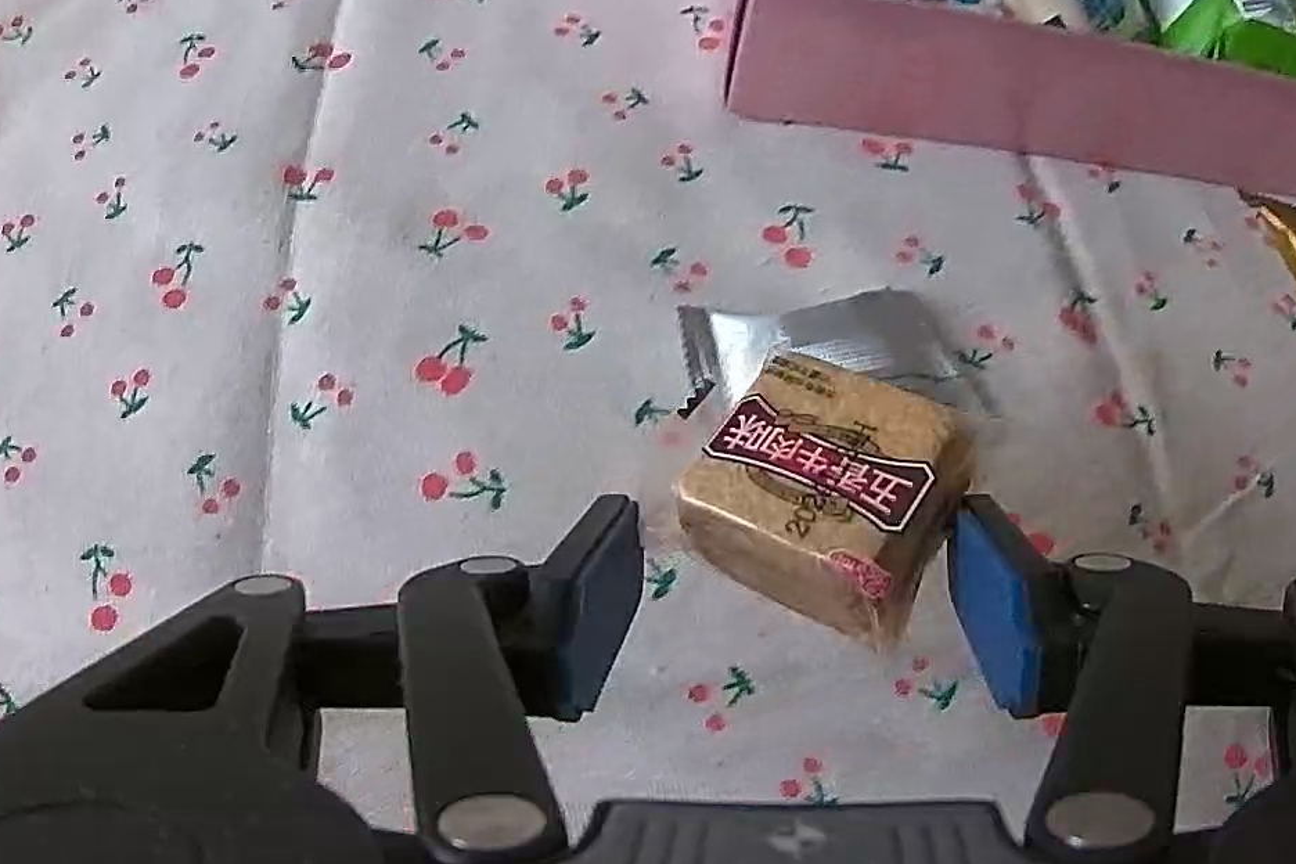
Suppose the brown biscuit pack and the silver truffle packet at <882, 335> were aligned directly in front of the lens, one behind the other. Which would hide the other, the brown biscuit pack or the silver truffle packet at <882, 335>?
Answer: the brown biscuit pack
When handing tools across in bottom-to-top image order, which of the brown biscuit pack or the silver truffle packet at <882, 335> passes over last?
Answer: the silver truffle packet
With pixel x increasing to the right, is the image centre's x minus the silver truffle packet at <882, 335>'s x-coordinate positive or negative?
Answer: negative
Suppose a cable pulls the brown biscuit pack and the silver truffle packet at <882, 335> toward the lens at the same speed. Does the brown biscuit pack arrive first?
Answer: yes
